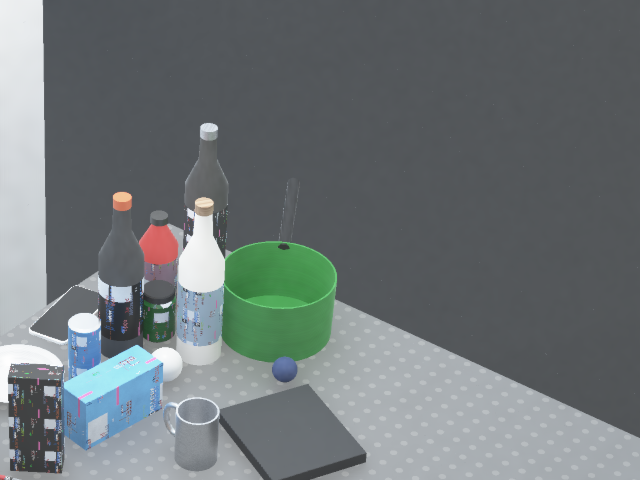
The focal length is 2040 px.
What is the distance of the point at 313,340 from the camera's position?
3.443m

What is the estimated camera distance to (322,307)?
3417 millimetres

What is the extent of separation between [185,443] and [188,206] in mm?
531

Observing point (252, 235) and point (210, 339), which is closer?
point (210, 339)

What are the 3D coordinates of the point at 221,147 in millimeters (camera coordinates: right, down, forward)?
(-267, -251, 5514)

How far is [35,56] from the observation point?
3771 mm

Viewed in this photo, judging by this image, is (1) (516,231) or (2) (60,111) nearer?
(1) (516,231)

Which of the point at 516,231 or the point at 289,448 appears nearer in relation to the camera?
the point at 289,448

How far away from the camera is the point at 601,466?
3267mm

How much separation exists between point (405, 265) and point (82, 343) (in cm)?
192.6

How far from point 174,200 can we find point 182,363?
1941mm

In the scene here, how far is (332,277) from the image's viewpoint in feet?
11.449

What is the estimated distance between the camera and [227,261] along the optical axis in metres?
3.491

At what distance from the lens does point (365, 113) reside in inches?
225.03

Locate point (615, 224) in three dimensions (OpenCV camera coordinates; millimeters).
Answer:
(772, -41, 5320)

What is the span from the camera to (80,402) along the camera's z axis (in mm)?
3174

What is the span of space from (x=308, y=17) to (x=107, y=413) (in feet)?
10.244
